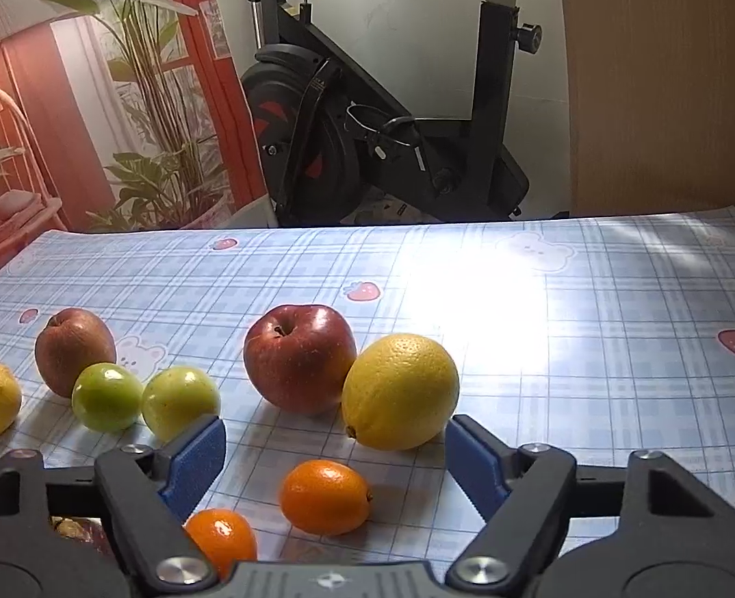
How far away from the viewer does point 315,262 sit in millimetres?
452

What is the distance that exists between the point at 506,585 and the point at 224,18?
1507 millimetres

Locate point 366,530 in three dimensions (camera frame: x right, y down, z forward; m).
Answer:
(0.001, 0.115, 0.237)

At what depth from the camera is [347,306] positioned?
1.285 feet

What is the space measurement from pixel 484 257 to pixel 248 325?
0.649ft

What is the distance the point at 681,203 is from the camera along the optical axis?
18.83 inches

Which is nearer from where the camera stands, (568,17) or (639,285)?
(639,285)

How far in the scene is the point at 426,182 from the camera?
3.470ft

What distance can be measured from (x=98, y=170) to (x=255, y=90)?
522 mm

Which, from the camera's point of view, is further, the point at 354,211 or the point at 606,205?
the point at 354,211

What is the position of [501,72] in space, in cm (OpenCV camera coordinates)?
(25.5, -41.7, 86.6)

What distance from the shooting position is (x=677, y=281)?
1.118 feet

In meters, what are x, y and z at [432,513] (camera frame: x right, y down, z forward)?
(0.033, 0.106, 0.239)

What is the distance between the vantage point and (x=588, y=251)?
0.392m

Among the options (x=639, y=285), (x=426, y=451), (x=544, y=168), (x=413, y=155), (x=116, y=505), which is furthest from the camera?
(x=544, y=168)

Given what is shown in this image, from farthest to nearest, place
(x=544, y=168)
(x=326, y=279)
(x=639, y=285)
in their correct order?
(x=544, y=168) > (x=326, y=279) > (x=639, y=285)

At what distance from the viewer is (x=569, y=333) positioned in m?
0.323

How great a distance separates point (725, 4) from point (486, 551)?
1.754 ft

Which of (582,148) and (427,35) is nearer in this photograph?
(582,148)

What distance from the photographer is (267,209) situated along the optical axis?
4.565 feet

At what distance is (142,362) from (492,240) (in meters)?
0.307

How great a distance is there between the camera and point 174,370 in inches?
11.58

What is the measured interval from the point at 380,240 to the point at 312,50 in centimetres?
87.7
